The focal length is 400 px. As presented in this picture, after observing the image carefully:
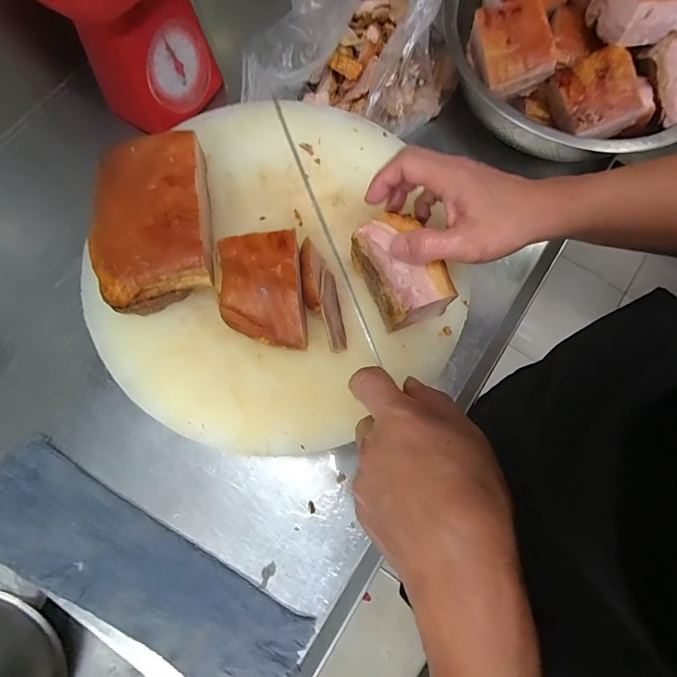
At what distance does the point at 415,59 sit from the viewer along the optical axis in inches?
19.63

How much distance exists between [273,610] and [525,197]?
0.441 m

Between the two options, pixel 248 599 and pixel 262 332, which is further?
pixel 248 599

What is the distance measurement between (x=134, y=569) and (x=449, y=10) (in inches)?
28.22

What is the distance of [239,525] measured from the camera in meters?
0.421

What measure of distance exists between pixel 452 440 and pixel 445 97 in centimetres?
51.9

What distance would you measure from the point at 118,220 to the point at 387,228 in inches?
8.82

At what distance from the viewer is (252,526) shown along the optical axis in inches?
16.58

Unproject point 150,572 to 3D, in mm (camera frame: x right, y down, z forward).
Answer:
(-190, 236, 402)

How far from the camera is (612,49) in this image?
42.9 cm

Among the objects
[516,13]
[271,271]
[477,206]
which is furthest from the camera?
[516,13]

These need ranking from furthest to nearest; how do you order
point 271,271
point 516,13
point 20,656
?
point 20,656 → point 516,13 → point 271,271

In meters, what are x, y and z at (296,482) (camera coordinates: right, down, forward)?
(-0.046, 0.158, 0.436)

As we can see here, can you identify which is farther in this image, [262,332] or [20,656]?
[20,656]

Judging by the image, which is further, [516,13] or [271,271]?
[516,13]

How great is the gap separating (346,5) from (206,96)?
216mm

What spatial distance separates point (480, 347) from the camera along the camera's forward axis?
47.5 cm

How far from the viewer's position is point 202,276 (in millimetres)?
333

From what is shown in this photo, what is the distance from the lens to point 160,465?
434 mm

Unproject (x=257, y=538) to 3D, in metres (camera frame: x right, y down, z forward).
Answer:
(-0.085, 0.210, 0.418)

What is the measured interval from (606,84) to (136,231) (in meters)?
0.503

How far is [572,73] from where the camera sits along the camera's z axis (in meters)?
0.441

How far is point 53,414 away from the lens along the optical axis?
1.456 feet
